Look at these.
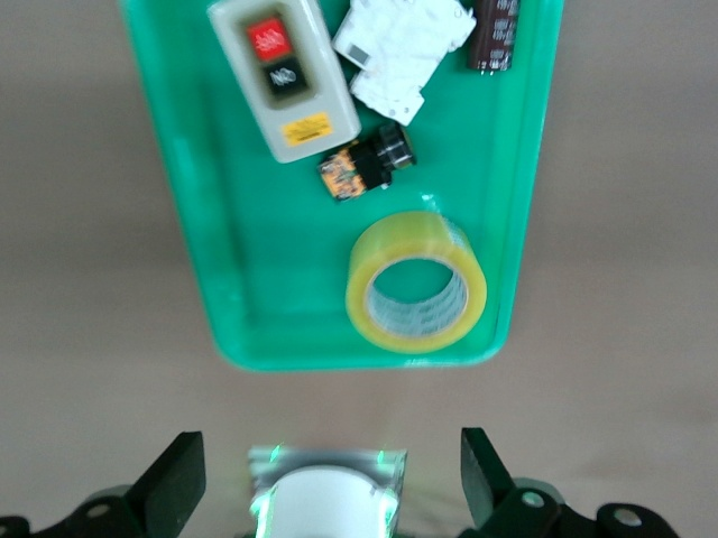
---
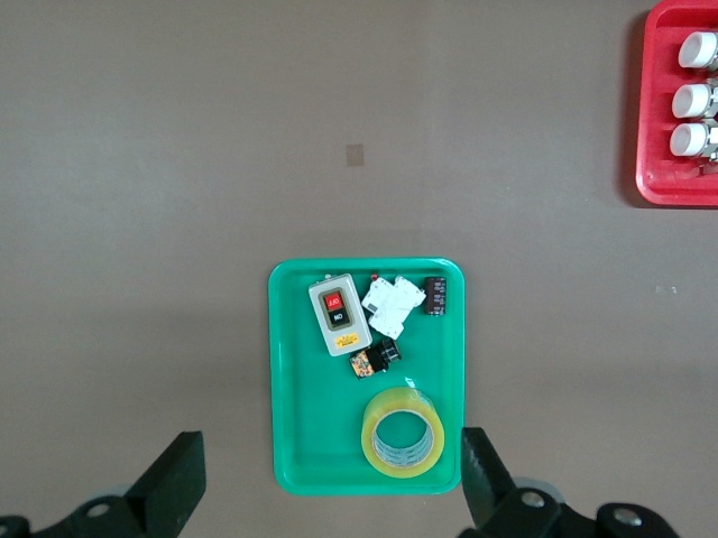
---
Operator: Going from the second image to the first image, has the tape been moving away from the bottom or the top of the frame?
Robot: The bottom.
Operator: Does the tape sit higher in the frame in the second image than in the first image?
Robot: No.
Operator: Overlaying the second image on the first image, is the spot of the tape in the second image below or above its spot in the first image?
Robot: Below.
